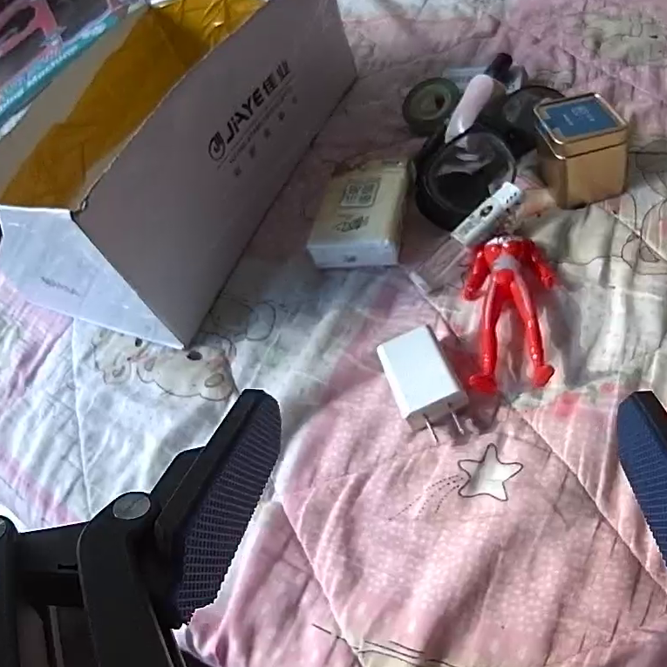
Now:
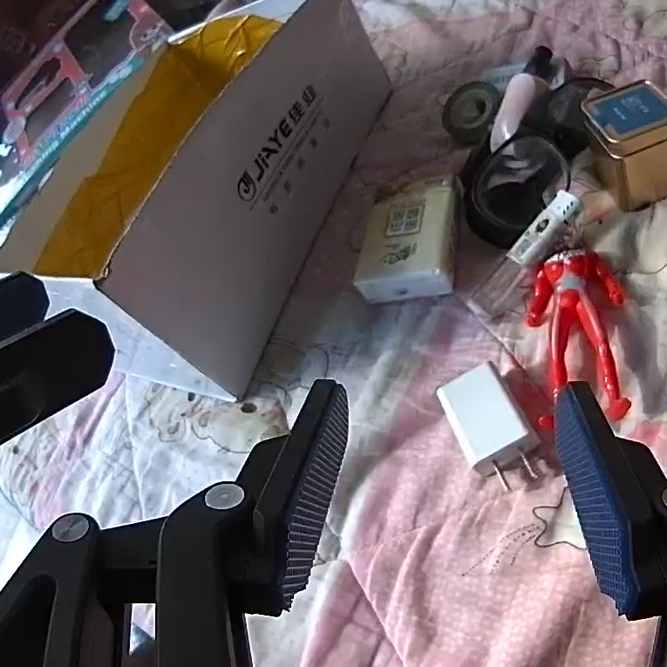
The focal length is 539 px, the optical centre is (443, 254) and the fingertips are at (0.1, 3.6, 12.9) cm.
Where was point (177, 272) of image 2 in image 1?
[144, 216]
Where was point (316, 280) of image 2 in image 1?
[268, 245]
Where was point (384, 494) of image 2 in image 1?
[320, 442]
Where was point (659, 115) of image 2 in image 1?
[604, 125]
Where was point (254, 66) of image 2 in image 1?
[236, 37]
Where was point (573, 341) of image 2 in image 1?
[504, 315]
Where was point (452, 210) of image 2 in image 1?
[404, 190]
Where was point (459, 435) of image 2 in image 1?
[394, 389]
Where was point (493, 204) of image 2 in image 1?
[442, 189]
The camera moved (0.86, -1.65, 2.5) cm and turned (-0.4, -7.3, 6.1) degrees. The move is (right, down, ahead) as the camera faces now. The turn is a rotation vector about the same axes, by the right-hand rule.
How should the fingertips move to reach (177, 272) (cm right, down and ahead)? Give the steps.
Same point in image 1: (144, 216)
Lens distortion: too large to triangulate
Depth ≈ 25.9 cm
Right of the camera ≈ -14.0 cm
Down from the camera ≈ 0.9 cm
From the fingertips = (right, down, depth) - fingertips = (-14.0, 0.9, 25.9) - (0.1, 3.6, 12.9) = (-14.1, -2.7, 13.0) cm
Would closing now pinch that exact spot? no
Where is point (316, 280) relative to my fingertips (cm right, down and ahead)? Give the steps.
Same point in image 1: (268, 245)
Lens distortion: too large to triangulate
Depth ≈ 34.7 cm
Right of the camera = (x - centre x) * depth / focal length = (316 - 443) * 34.7 / 539 = -8.2 cm
Down from the camera = (y - centre y) * depth / focal length = (280 - 254) * 34.7 / 539 = 1.7 cm
From the fingertips = (right, down, depth) - fingertips = (-8.2, 1.7, 34.7) - (0.1, 3.6, 12.9) = (-8.3, -1.9, 21.8) cm
Would closing now pinch that exact spot? no
